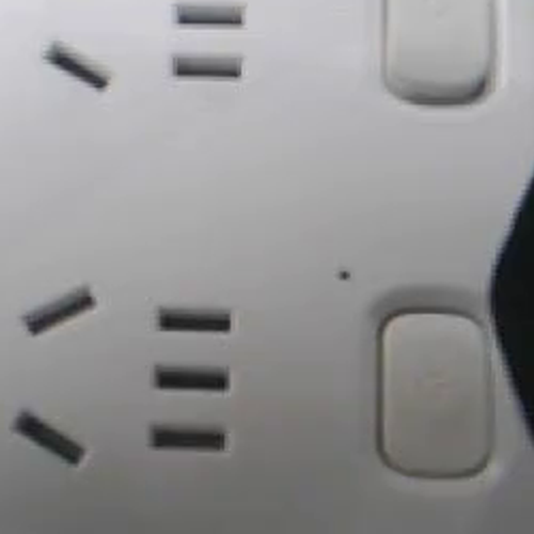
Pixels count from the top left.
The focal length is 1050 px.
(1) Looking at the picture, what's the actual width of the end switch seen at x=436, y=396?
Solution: 1 centimeter
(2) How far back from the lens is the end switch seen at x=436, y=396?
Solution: 10 centimeters
